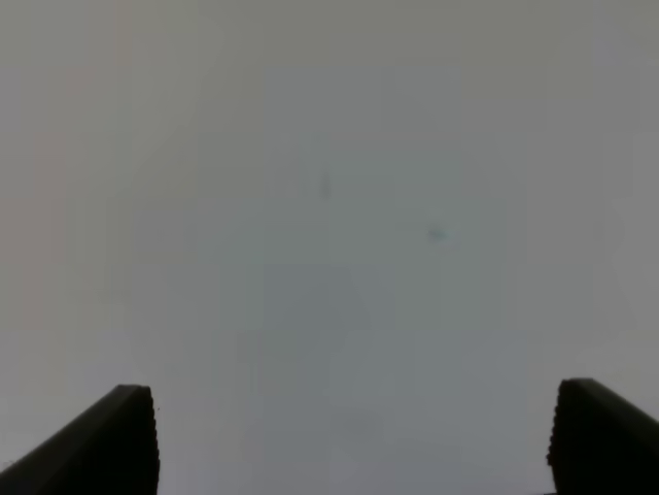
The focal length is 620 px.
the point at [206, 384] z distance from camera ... 0.359m
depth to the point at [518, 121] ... 0.376m
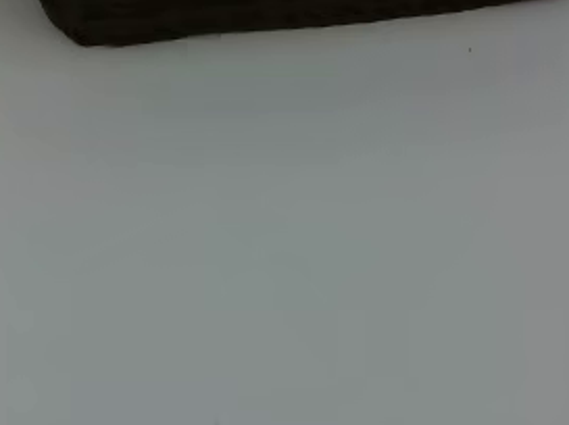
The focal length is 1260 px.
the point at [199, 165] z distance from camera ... 0.500m
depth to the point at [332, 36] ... 0.554m
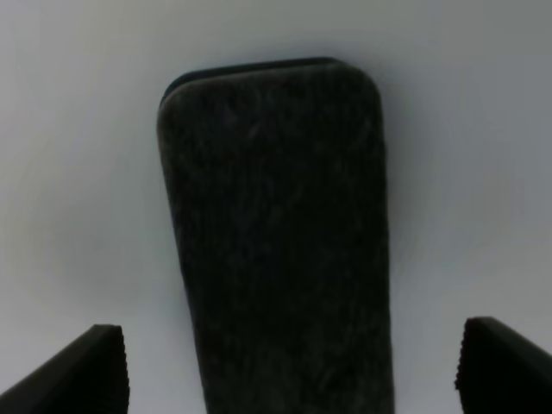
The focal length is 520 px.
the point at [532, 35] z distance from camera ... 0.134m
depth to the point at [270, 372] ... 0.140m
